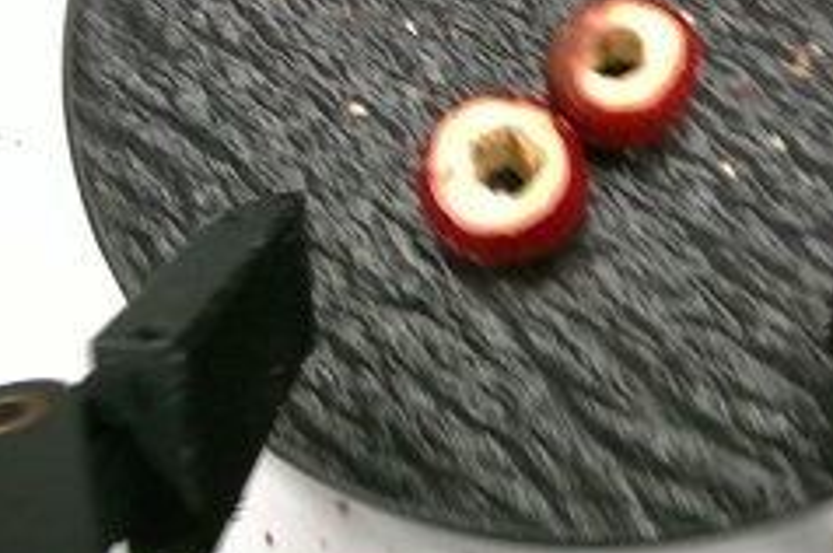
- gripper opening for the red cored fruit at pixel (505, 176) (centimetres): 2.8
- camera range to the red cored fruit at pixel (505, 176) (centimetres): 13.6
